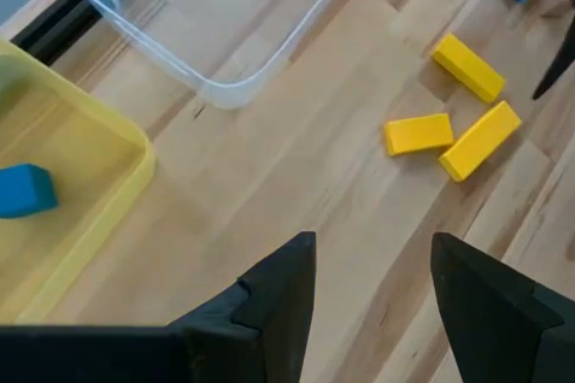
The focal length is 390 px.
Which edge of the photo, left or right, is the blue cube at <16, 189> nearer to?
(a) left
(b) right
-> (a)
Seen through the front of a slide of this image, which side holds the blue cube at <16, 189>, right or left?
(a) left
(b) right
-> (a)
